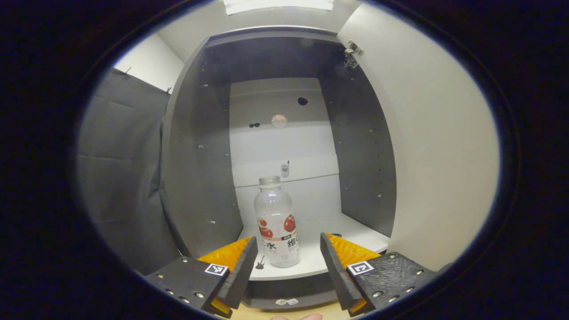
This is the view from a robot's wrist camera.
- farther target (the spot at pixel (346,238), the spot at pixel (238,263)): the spot at pixel (346,238)
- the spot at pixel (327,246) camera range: 10 cm
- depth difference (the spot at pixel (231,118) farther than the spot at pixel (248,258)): 40 cm
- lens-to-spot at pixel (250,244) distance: 11 cm
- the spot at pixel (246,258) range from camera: 9 cm
